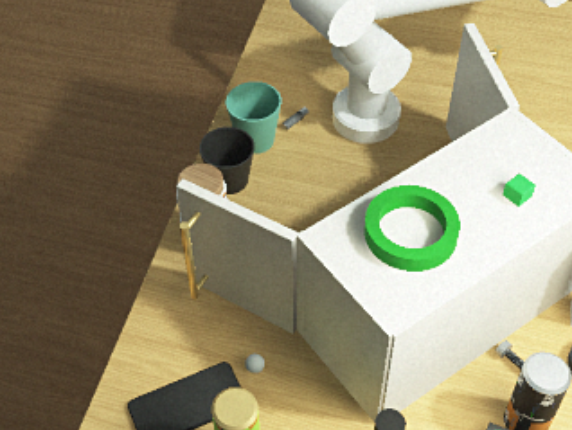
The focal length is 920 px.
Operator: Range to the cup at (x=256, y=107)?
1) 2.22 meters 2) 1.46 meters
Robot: 2
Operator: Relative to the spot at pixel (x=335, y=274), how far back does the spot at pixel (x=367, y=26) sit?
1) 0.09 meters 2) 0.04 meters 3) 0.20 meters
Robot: 3
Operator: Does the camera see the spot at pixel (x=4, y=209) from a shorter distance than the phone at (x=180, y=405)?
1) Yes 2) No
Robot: 2
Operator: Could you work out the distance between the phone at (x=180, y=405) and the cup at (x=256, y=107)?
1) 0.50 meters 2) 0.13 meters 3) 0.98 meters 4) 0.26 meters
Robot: 1
